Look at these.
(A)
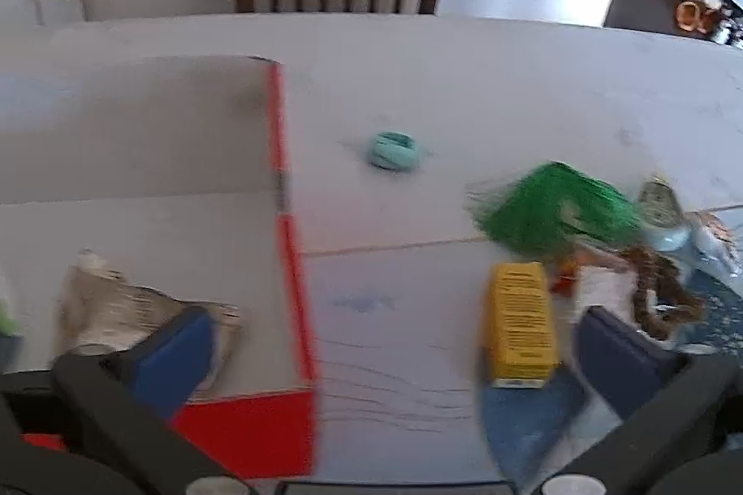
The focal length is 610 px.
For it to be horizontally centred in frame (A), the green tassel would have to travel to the left.
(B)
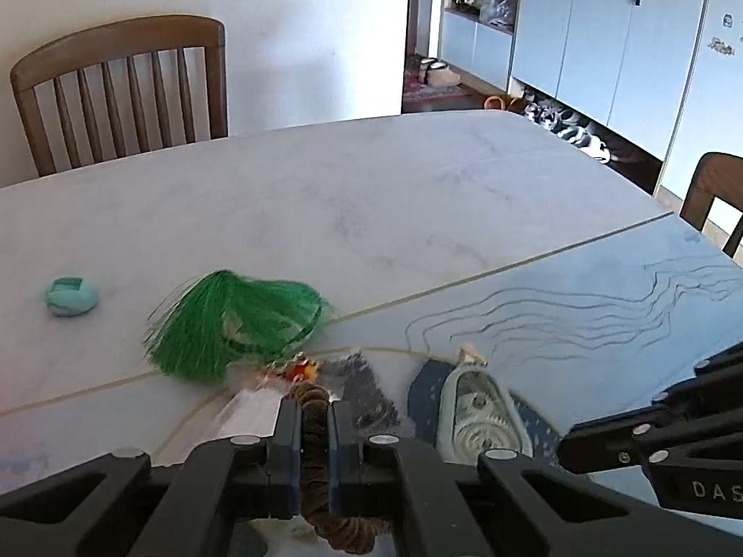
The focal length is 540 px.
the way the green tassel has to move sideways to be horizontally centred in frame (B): right.
